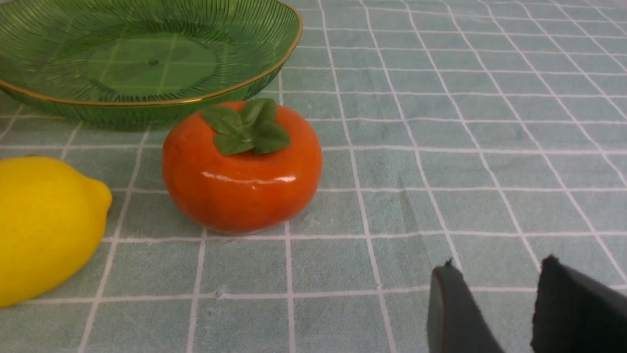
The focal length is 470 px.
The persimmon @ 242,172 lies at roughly twenty-four centimetres from the camera.
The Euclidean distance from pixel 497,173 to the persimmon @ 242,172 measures nineteen centimetres.
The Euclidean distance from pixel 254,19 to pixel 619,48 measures thirty-seven centimetres.
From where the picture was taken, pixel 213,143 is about twenty-five centimetres away.
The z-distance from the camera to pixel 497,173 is thirty-three centimetres.
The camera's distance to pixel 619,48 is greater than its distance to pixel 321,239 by twenty-two centimetres.
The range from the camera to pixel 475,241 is twenty-eight centimetres.
